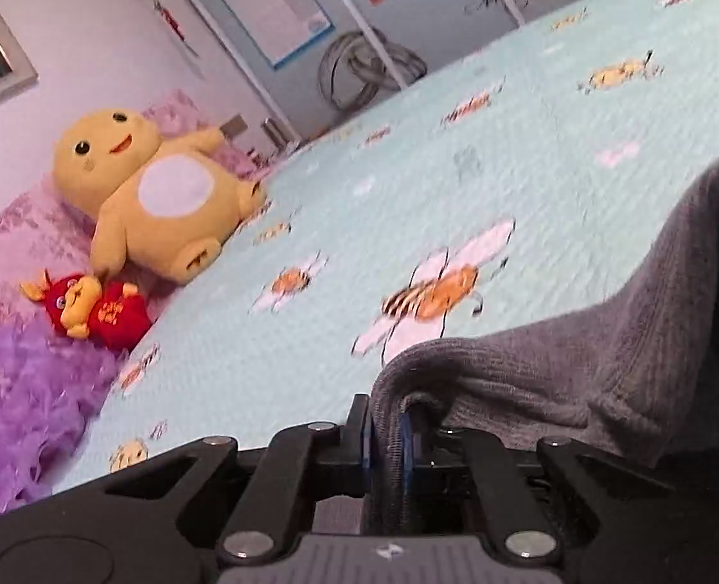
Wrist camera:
Range to pixel (x=28, y=76)? Round it. Tell me briefly. -> Looks like 129 centimeters.
Compute the depth of pixel (x=506, y=103) in camera coordinates. Round it. Tell me briefly. -> It's 74 centimeters away.
Pick the nearer of pixel (x=700, y=92) and pixel (x=639, y=53). Tell me briefly. -> It looks like pixel (x=700, y=92) is nearer.
depth from camera for pixel (x=528, y=266)
Round it. Tell me briefly. -> 38 centimeters or so.
At what distance from the camera does pixel (x=558, y=283) appear? Round it. Tell me briefly. -> The camera is 34 centimeters from pixel (x=558, y=283).
distance pixel (x=528, y=266) and pixel (x=558, y=283)
Round it. Tell me briefly. -> Roughly 4 centimeters.
What's the length of the vector from pixel (x=392, y=74) to pixel (x=506, y=103)? Round it. Tell me briefly. -> Close to 167 centimeters.
